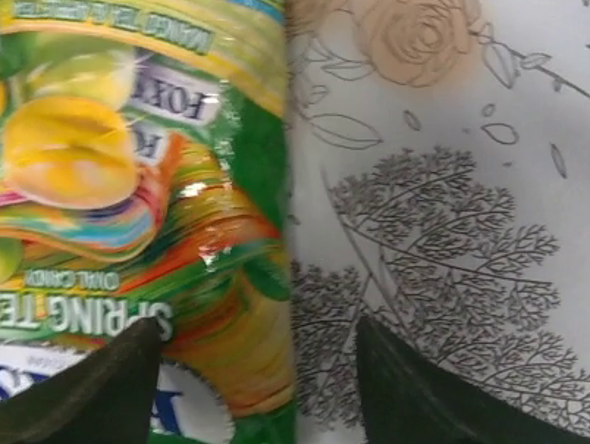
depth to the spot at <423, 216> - 155 mm
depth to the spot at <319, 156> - 163 mm
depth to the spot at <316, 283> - 166 mm
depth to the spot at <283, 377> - 151 mm
